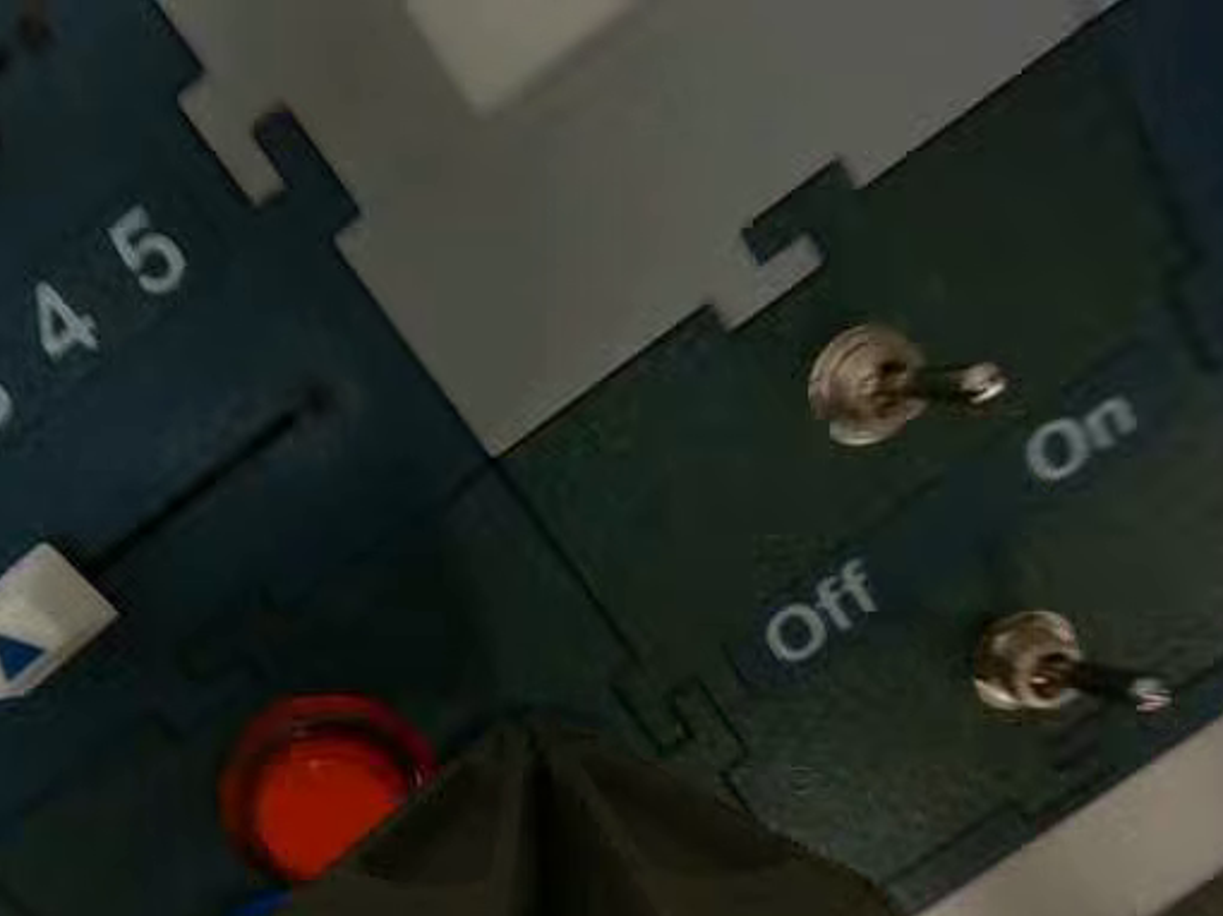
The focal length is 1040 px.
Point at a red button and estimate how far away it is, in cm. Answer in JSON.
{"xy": [320, 787], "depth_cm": 15.3}
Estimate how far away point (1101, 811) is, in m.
0.273
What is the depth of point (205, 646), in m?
0.153
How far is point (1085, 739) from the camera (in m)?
0.173
